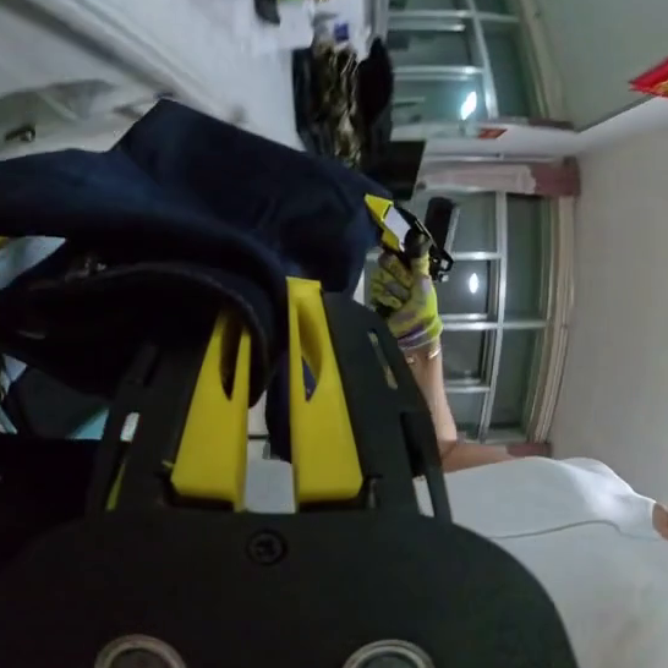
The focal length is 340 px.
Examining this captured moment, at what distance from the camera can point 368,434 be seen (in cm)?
7.8

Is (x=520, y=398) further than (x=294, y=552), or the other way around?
(x=520, y=398)

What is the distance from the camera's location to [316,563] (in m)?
0.05

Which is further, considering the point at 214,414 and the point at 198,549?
the point at 214,414

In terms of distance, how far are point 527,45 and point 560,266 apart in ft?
7.00

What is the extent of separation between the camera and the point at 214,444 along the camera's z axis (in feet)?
0.23

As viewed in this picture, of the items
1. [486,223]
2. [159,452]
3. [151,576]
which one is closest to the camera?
[151,576]

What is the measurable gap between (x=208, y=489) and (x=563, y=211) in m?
3.67

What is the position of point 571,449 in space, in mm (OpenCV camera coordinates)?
(2268, 1151, 2813)

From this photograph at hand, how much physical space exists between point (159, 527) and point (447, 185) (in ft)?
10.56

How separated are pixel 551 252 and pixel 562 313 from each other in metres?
0.60

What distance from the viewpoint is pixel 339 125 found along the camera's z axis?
926mm

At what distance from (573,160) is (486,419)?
268.4 cm

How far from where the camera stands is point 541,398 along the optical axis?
3252 mm

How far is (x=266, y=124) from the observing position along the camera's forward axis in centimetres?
67.3

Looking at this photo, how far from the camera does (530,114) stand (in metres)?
2.69

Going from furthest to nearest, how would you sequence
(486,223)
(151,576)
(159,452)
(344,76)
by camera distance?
(486,223) → (344,76) → (159,452) → (151,576)

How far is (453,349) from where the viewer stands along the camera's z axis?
11.555 feet

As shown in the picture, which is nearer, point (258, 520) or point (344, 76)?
point (258, 520)

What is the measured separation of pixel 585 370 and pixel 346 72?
10.354 feet

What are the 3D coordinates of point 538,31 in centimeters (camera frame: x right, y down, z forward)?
(208.2, -267.1, 211.0)

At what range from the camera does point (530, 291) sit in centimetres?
326.3

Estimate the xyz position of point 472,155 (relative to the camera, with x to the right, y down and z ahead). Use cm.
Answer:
(125.2, -147.9, 261.5)
